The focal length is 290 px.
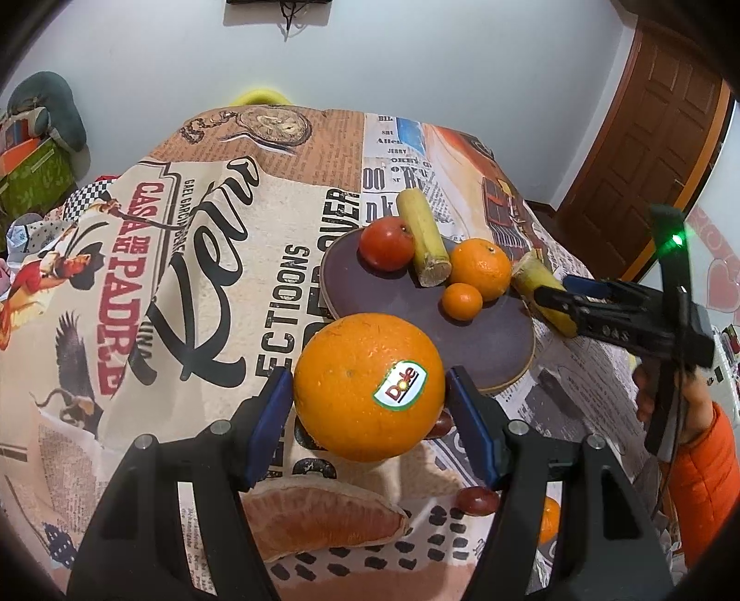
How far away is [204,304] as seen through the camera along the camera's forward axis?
0.189m

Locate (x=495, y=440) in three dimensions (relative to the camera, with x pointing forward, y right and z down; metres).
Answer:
(0.070, 0.036, 0.041)

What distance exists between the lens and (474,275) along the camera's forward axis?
23.4cm

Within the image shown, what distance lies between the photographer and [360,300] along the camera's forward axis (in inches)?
8.52

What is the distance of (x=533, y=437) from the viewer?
0.067 meters

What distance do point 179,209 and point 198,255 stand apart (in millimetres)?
96

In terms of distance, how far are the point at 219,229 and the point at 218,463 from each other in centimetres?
22.5

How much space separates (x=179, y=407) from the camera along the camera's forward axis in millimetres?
139

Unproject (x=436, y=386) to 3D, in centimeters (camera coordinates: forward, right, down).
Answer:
(10.4, 2.5, 3.4)

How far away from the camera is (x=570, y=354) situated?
0.241 metres

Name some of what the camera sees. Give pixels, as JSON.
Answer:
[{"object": "orange quilted sleeve", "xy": [707, 481]}, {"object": "green light", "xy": [676, 241]}]

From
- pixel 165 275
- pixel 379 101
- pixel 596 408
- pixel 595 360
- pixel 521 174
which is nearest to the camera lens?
pixel 165 275

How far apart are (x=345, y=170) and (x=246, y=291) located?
24.6 centimetres

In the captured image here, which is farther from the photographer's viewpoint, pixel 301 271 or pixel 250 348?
pixel 301 271

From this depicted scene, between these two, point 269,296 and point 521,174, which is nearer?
point 269,296

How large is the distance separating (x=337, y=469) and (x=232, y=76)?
128.0cm

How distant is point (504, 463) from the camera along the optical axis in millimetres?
62

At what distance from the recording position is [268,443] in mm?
79
